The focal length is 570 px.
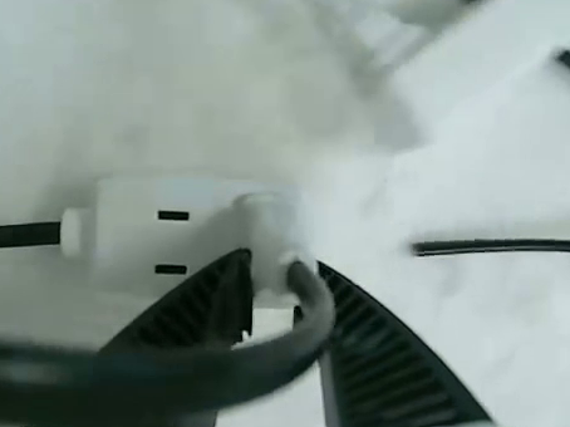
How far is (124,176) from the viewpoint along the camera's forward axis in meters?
0.145

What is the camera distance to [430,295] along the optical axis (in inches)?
5.88

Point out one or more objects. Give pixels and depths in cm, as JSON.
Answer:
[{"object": "white outlet socket", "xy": [145, 235], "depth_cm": 13.6}, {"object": "small white plug", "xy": [266, 219], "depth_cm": 12.9}]

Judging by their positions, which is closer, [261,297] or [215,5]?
[261,297]

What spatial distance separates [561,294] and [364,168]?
0.203ft

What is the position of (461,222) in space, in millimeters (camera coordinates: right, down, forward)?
(47, 2, 151)

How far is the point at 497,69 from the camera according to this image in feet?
0.416

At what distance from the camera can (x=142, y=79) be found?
148 millimetres

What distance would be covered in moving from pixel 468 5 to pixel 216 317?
109 millimetres

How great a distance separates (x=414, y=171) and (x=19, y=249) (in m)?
0.103

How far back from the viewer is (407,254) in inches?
5.89

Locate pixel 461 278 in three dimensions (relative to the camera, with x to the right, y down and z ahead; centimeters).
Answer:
(4.6, 1.7, 15.0)

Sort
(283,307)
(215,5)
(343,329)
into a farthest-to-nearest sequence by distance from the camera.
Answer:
1. (215,5)
2. (283,307)
3. (343,329)

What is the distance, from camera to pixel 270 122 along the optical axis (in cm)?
14.9

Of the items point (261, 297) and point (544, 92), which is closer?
point (261, 297)

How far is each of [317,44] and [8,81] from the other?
8.0 cm

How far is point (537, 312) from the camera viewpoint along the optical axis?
0.151 metres

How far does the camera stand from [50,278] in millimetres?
142
